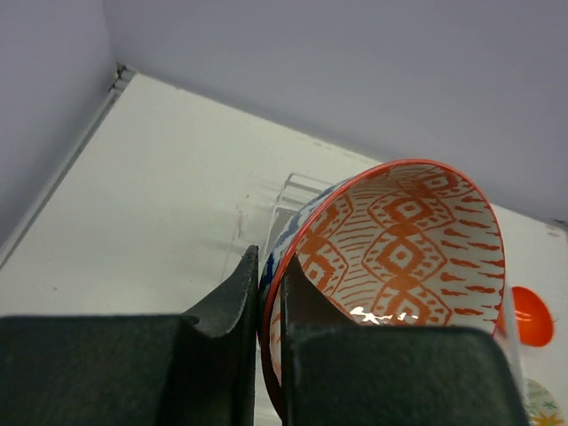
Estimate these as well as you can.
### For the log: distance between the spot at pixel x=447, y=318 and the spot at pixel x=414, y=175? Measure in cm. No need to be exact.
8 cm.

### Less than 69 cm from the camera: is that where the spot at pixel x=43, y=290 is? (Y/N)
Y.

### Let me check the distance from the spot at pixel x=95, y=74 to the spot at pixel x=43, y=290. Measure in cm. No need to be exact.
43 cm.

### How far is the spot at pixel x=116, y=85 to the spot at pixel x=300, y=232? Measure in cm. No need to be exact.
78 cm.

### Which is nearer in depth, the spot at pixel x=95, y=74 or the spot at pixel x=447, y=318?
The spot at pixel x=447, y=318.

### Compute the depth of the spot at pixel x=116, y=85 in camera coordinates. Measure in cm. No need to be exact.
73 cm.

